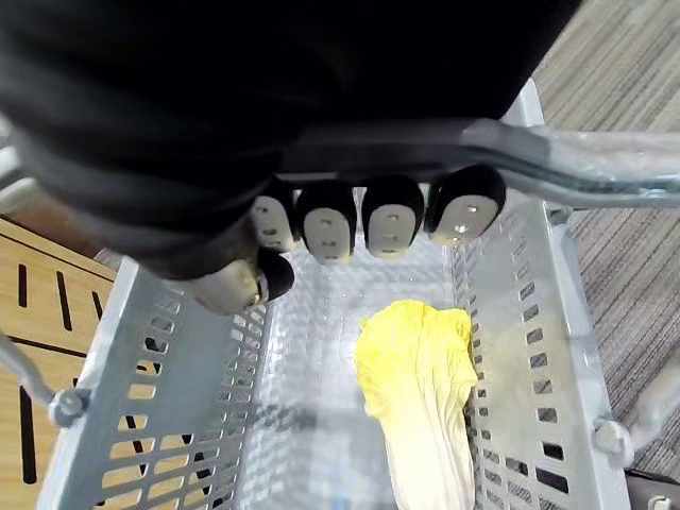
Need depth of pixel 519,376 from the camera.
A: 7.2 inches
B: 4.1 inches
A: 7.2 inches

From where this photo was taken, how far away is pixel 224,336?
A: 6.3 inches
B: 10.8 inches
B: 10.8 inches

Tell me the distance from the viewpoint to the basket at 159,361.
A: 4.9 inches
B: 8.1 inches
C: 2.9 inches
B: 8.1 inches

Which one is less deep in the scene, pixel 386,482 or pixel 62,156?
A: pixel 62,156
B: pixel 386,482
A: pixel 62,156

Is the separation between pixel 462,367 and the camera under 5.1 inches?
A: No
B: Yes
A: No

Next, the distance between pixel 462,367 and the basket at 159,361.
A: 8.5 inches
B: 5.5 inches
A: 8.5 inches

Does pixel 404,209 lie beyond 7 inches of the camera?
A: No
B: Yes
A: No

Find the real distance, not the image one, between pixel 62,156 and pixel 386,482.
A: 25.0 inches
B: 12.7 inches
B: 12.7 inches

